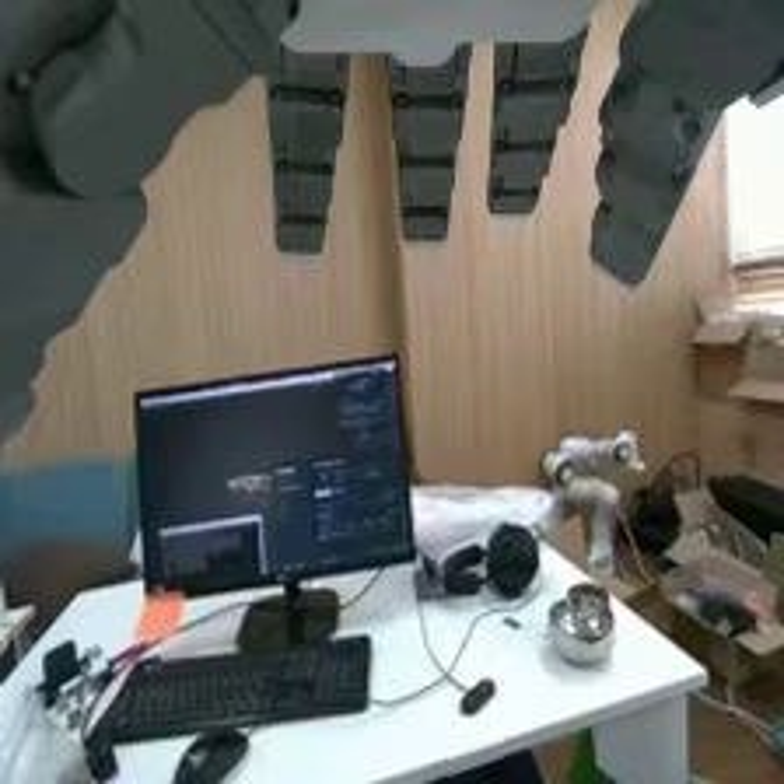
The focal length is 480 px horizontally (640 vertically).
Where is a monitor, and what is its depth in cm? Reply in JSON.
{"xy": [274, 477], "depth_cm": 97.5}
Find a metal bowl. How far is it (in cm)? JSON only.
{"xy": [582, 624], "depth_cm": 81.3}
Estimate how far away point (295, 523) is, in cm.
97.2
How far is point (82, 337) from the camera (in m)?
2.44
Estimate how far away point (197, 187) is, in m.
2.52
